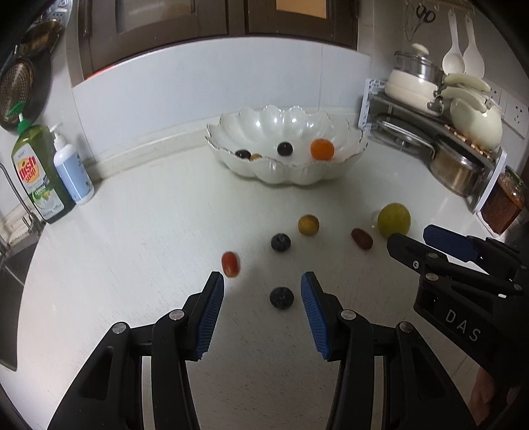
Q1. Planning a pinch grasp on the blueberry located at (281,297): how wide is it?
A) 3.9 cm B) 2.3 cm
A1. B

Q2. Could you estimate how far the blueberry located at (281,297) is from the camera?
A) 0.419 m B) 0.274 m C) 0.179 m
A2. C

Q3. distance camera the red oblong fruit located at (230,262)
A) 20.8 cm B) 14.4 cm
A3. A

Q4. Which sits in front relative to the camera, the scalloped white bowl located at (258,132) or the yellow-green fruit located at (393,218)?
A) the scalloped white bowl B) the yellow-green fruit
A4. B

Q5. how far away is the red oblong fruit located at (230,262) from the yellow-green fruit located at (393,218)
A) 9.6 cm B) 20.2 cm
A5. B

